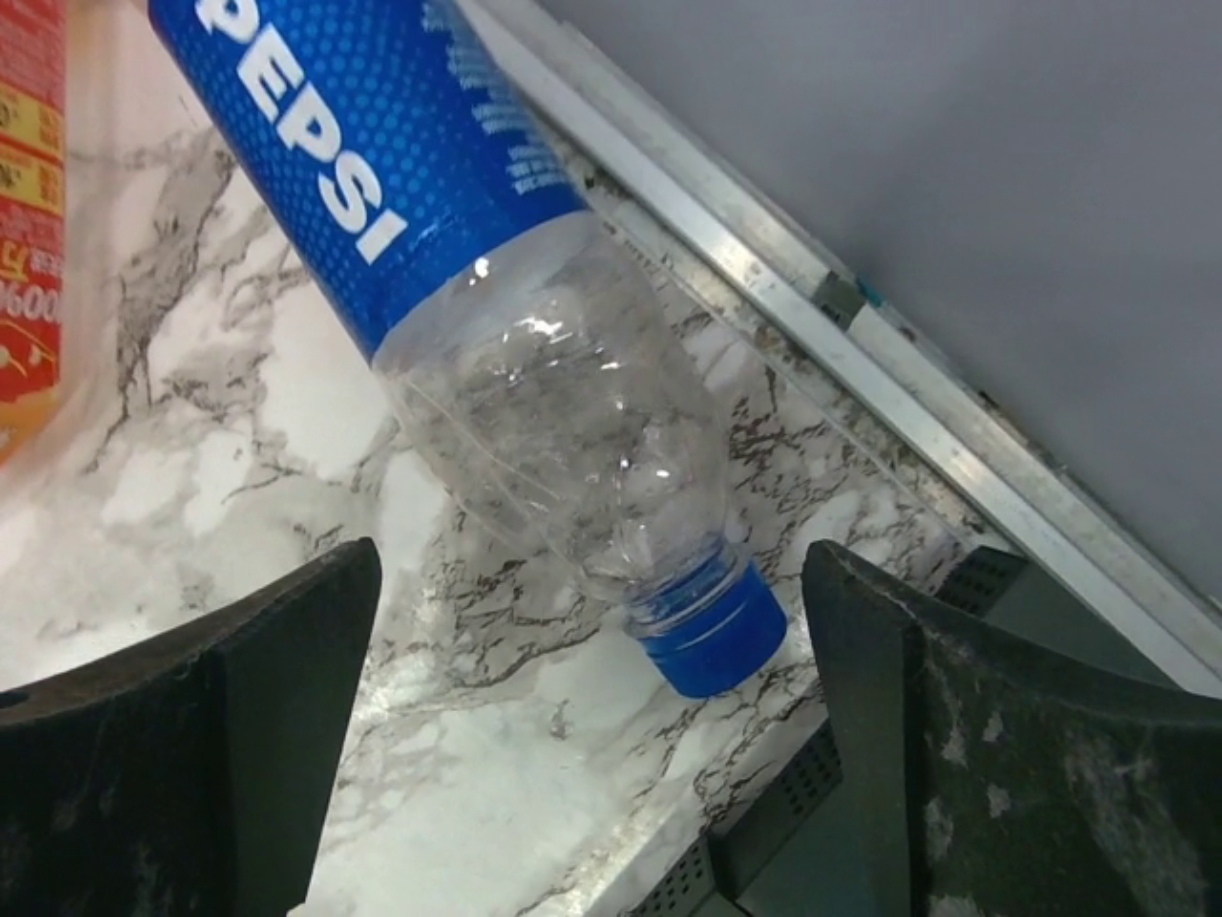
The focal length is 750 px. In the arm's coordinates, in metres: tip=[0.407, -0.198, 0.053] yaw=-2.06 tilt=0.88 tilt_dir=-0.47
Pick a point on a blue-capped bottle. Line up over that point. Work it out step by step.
Blue-capped bottle: pixel (541, 381)
Spot straight below the gripper: (598, 543)
Gap right in the image ≈ -0.008 m
Gap up in the image ≈ 0.036 m
Image right, in the arm's axes = (cos(yaw), sin(yaw)) = (cos(-2.06), sin(-2.06)) = (-0.470, -0.883)
Image up, in the arm's axes = (-sin(yaw), cos(yaw)) = (0.883, -0.470)
Move = gap right × image right + gap up × image up = -0.008 × (-0.470, -0.883) + 0.036 × (0.883, -0.470) = (0.036, -0.010) m
Goal = tip + move = (0.407, -0.198) + (0.036, -0.010) = (0.443, -0.208) m
Length of the move = √(0.036² + (-0.010)²) = 0.037 m
Lined up before the move (within 0.02 m)? 0.037 ≥ 0.02, so no
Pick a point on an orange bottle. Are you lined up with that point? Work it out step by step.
Orange bottle: pixel (27, 281)
Spot straight below the gripper: (598, 543)
Gap right in the image ≈ -0.121 m
Gap up in the image ≈ 0.061 m
Image right, in the arm's axes = (cos(yaw), sin(yaw)) = (cos(-2.06), sin(-2.06)) = (-0.470, -0.883)
Image up, in the arm's axes = (-sin(yaw), cos(yaw)) = (0.883, -0.470)
Move = gap right × image right + gap up × image up = -0.121 × (-0.470, -0.883) + 0.061 × (0.883, -0.470) = (0.111, 0.078) m
Goal = tip + move = (0.407, -0.198) + (0.111, 0.078) = (0.518, -0.120) m
Length of the move = √(0.111² + 0.078²) = 0.136 m
Lined up (within 0.02 m)? 0.136 ≥ 0.02, so no
